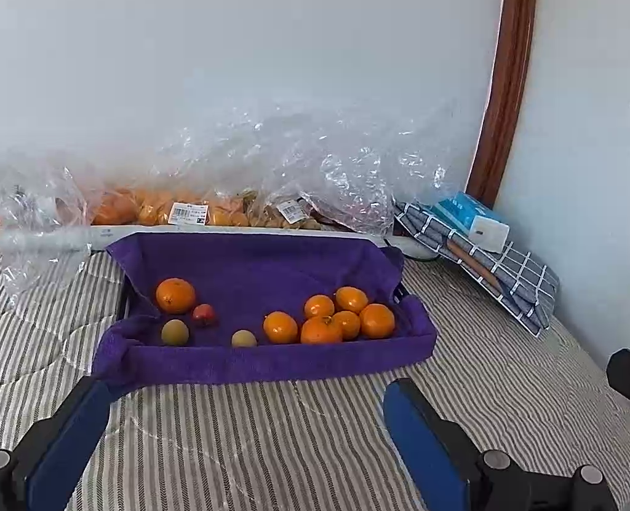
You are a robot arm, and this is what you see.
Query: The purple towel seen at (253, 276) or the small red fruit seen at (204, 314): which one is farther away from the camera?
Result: The purple towel is the more distant one.
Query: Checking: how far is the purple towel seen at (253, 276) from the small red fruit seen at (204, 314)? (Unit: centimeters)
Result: Somewhere around 11.0 cm.
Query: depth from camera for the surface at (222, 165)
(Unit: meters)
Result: Approximately 0.577 m.
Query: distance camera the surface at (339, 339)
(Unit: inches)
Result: Maybe 14.3 in.
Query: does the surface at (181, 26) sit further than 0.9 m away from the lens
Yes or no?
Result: no
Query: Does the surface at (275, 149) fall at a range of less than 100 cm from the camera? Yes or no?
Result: yes
